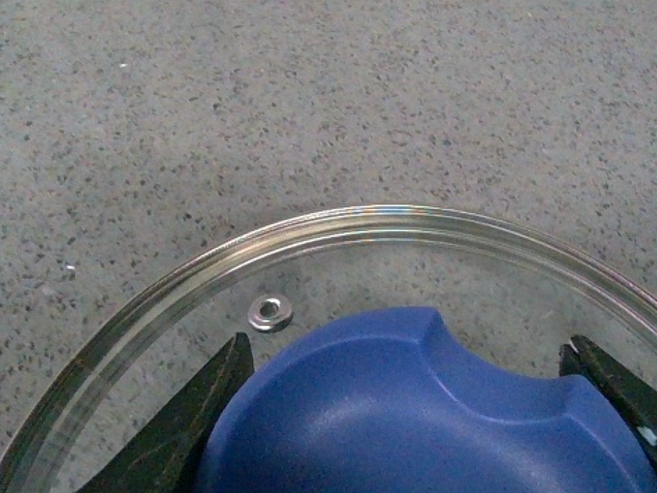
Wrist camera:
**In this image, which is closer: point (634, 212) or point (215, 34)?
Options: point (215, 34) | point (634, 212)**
point (634, 212)

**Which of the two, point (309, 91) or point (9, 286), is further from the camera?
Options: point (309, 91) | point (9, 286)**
point (309, 91)

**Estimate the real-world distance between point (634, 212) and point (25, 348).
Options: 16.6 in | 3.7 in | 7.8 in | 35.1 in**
7.8 in

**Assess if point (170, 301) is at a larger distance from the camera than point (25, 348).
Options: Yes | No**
No

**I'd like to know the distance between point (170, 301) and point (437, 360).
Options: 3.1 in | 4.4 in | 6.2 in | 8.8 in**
3.1 in

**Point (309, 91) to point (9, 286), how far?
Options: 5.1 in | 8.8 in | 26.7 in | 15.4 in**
5.1 in

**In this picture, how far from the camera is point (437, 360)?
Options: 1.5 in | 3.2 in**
3.2 in

